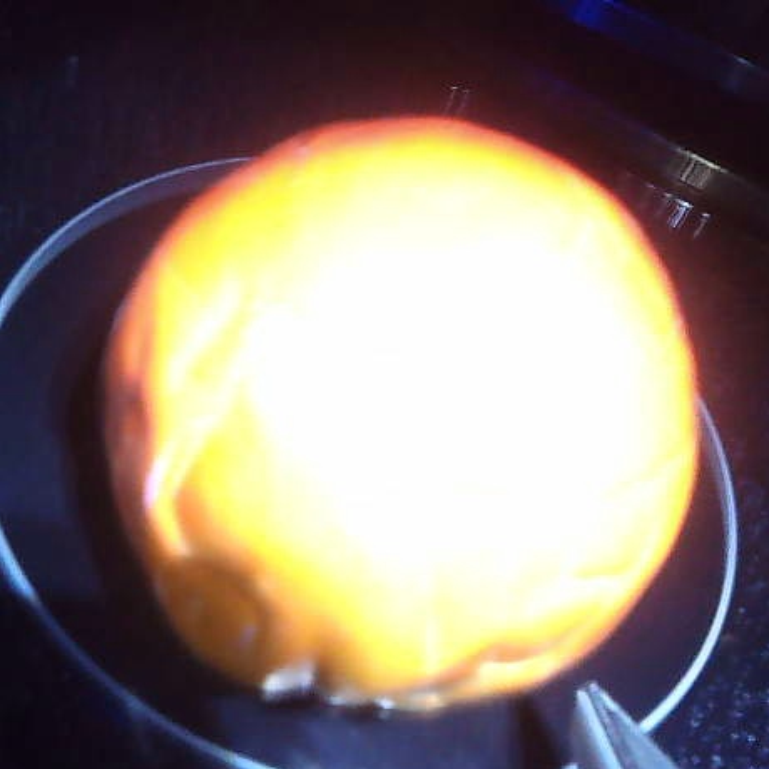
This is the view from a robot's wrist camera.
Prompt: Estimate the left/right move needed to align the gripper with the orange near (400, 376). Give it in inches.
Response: 0.5 inches right

